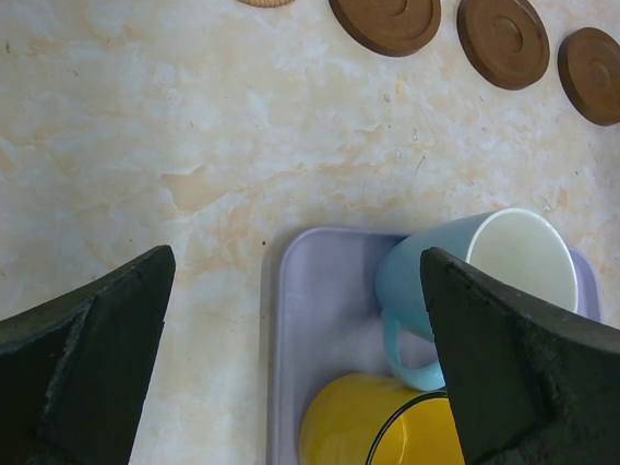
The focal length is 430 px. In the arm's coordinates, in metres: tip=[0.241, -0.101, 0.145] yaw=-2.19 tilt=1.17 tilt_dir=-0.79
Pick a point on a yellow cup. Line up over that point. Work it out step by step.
Yellow cup: pixel (366, 420)
Spot straight below the gripper: (221, 286)
Error right in the image ~ 0.061 m
Error up in the image ~ -0.070 m
Image right, in the arm's axes = (cos(yaw), sin(yaw)) = (cos(-2.19), sin(-2.19)) = (-0.580, -0.814)
Image up, in the arm's axes = (-sin(yaw), cos(yaw)) = (0.814, -0.580)
Move = error right * image right + error up * image up = 0.061 * (-0.580, -0.814) + (-0.070) * (0.814, -0.580) = (-0.092, -0.009) m
Goal = tip + move = (0.241, -0.101) + (-0.092, -0.009) = (0.149, -0.110) m
Distance to move = sqrt((-0.092)**2 + (-0.009)**2) = 0.092 m
Lined up already (within 0.02 m)? 0.092 >= 0.02, so no
